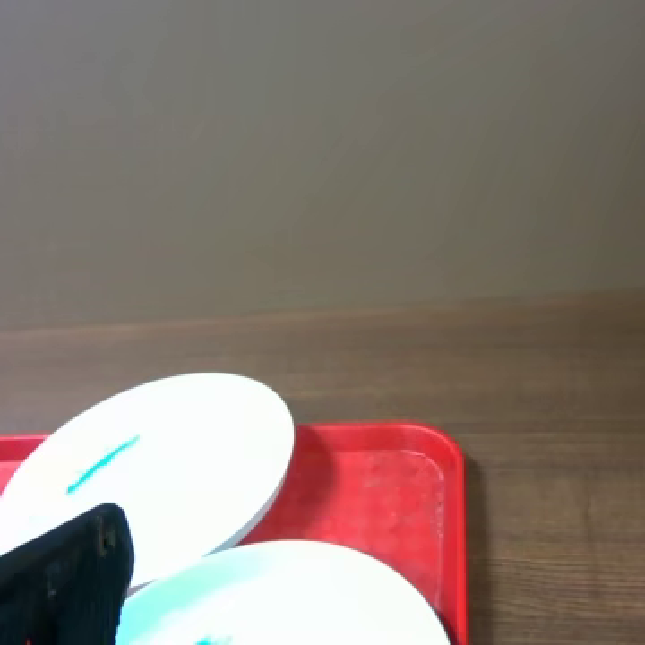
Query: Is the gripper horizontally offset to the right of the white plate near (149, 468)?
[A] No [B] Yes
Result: [B]
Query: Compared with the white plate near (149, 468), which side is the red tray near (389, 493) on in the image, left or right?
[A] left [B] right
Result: [B]
